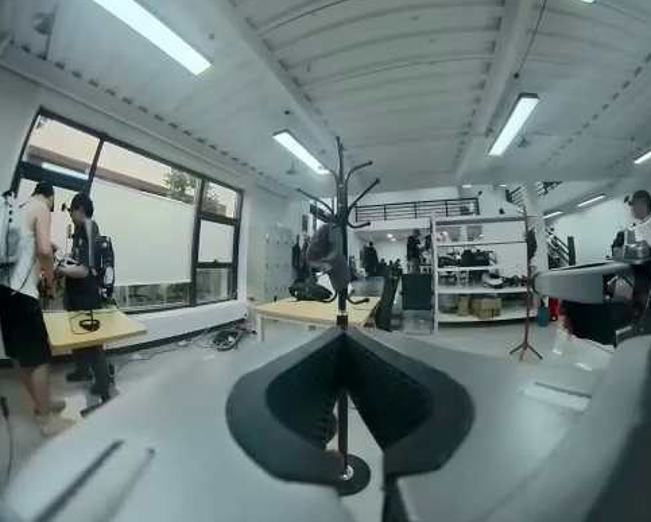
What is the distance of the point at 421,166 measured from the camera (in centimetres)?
318.2

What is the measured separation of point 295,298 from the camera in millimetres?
2272

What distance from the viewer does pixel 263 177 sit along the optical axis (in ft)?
12.583

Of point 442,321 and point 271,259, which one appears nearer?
point 442,321

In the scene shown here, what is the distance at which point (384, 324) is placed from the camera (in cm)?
175.1

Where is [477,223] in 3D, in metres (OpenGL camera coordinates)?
(2.683, 0.600, -2.977)

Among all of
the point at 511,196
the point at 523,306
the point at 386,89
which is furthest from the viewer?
the point at 511,196

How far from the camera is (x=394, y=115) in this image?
1909mm

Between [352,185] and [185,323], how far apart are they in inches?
146.54

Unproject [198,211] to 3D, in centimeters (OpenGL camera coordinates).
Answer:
(-212.8, 77.5, -306.1)

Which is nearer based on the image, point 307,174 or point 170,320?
point 170,320

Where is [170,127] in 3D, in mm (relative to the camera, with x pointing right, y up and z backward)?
(-2118, 1679, -2008)

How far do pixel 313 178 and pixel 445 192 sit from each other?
4.751 metres

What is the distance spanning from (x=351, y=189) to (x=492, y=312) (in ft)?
11.551

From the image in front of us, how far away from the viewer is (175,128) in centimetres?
207.7

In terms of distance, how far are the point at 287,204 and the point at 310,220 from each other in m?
1.146

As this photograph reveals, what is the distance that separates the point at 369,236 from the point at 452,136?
166.37 inches

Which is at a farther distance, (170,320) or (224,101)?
(170,320)

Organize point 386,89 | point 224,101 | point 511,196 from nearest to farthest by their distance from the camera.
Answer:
point 386,89 → point 224,101 → point 511,196

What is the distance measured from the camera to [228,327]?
3334 mm

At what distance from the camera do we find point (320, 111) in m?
1.914

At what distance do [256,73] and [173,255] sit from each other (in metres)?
2.719

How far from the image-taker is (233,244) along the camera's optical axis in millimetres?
3829
